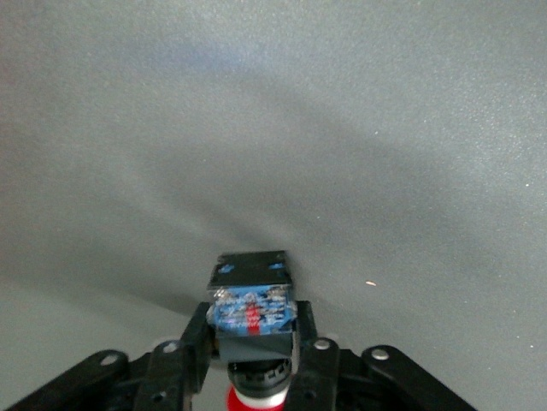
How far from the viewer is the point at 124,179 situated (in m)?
0.145

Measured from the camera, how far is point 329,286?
0.160 m

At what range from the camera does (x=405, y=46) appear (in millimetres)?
122

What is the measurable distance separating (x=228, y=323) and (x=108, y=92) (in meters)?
0.105

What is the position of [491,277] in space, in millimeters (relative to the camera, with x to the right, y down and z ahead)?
(102, 33, 156)

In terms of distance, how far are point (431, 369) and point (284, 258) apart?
10.6 centimetres

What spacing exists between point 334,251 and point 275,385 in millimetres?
65

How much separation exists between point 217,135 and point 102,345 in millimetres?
133

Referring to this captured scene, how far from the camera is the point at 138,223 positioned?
152 mm

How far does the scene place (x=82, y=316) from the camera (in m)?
0.173

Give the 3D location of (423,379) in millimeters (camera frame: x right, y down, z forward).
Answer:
(43, 50, 97)

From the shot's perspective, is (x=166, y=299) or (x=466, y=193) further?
(x=166, y=299)

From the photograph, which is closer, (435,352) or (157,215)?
(157,215)

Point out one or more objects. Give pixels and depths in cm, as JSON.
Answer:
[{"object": "button", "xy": [252, 310], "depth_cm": 13.5}]

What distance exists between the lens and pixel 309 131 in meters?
0.135

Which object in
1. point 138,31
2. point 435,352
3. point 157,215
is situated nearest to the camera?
point 138,31

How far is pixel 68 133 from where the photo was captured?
139 millimetres

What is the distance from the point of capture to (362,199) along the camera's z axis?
0.144 metres
